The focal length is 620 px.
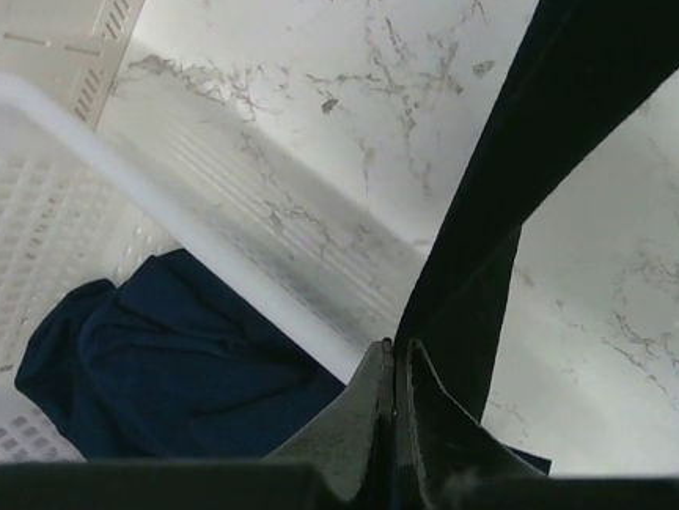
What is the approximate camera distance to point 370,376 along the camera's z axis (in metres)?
0.115

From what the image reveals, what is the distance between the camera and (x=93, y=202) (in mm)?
386

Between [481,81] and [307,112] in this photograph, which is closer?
[481,81]

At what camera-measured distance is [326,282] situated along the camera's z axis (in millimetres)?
355

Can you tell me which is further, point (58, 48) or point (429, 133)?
point (58, 48)

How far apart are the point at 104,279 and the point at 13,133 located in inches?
4.64

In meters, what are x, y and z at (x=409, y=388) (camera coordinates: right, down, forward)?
(0.012, 0.023, 0.107)

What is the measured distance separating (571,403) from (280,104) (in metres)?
0.226

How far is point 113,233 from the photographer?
15.90 inches

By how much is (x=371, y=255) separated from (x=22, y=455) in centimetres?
26.2

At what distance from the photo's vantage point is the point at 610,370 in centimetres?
29.4

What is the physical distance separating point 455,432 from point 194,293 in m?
0.282

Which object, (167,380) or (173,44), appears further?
(173,44)

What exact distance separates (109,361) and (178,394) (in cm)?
5.1

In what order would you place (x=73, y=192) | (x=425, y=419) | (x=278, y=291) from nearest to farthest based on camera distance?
(x=425, y=419), (x=278, y=291), (x=73, y=192)

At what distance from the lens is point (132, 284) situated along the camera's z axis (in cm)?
35.9

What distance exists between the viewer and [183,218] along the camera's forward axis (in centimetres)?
25.7

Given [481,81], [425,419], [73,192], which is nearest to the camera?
[425,419]

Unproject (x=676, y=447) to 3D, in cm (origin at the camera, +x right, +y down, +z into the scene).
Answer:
(16.7, 9.6, 28.6)

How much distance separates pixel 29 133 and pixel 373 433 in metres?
0.300

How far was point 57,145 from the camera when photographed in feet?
1.126

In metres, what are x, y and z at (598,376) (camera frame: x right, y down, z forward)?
(0.130, 0.061, 0.297)

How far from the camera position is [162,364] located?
0.353 metres
